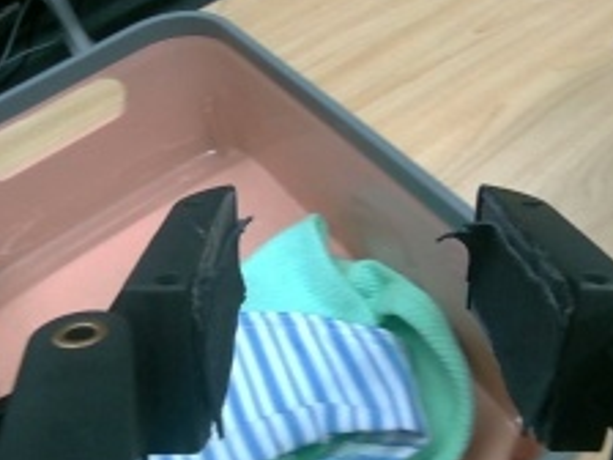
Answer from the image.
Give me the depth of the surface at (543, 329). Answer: Approximately 82 millimetres.
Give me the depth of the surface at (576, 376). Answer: Approximately 78 millimetres.
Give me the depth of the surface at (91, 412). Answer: Approximately 61 millimetres.
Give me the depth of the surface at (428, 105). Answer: Approximately 357 millimetres.
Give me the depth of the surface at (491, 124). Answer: Approximately 338 millimetres.
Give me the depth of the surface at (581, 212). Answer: Approximately 289 millimetres.
